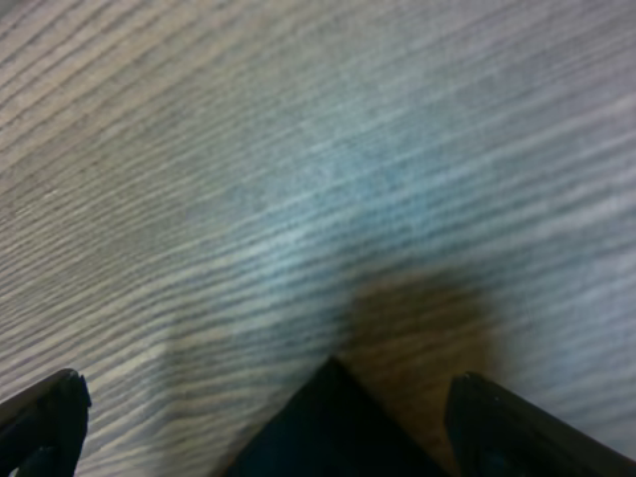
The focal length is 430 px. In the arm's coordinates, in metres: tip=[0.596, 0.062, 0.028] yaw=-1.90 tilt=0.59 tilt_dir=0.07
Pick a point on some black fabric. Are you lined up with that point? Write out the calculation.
Black fabric: pixel (333, 436)
Going straight down, the gripper lands at: (294, 367)
Offset right in the picture ≈ 0.011 m
Offset up in the picture ≈ -0.017 m
Picture right, in the arm's axes = (cos(yaw), sin(yaw)) = (cos(-1.90), sin(-1.90)) = (-0.323, -0.946)
Picture up, in the arm's axes = (-sin(yaw), cos(yaw)) = (0.946, -0.323)
Move = offset right × picture right + offset up × picture up = 0.011 × (-0.323, -0.946) + (-0.017) × (0.946, -0.323) = (-0.020, -0.005) m
New position = tip + move = (0.596, 0.062) + (-0.020, -0.005) = (0.576, 0.057) m
Length of the move = √((-0.020)² + (-0.005)²) = 0.021 m
Lined up (within 0.02 m)? 0.021 ≥ 0.02, so no
